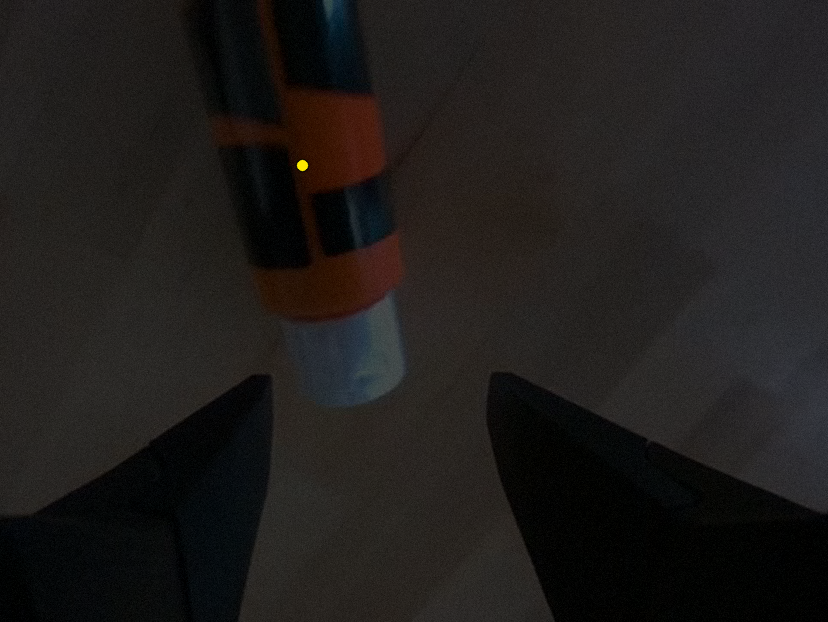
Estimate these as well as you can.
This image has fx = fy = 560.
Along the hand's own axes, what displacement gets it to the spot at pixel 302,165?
left by 1.8 cm, up by 4.3 cm and forward by 1.1 cm

